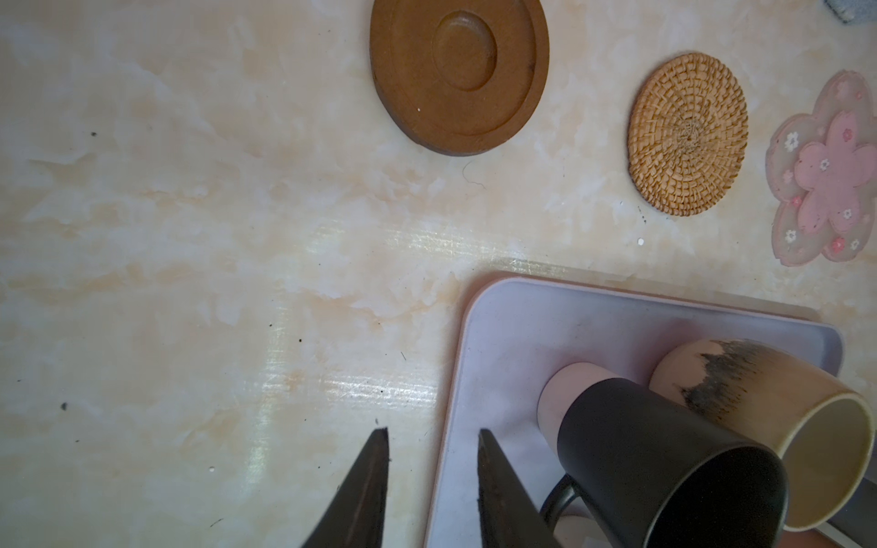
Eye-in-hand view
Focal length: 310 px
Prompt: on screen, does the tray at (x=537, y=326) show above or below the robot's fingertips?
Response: The tray at (x=537, y=326) appears above the robot's fingertips in the picture.

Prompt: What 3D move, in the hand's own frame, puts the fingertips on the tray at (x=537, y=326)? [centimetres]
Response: In the end effector's own frame, reaching the tray at (x=537, y=326) takes a move of 8 cm right, 5 cm down and 12 cm forward.

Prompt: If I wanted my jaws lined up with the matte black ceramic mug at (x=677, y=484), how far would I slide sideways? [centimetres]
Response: That's 11 cm right.

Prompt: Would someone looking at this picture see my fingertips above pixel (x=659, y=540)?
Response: Yes.

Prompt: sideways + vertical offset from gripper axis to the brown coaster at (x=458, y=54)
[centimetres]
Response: Move the gripper 2 cm right and 11 cm up.

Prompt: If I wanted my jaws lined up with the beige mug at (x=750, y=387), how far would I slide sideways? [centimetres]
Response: That's 20 cm right.

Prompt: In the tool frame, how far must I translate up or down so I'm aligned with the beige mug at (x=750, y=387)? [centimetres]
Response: For the arm to point straight at the beige mug at (x=750, y=387), its up/down shift in the tool frame is 6 cm down.

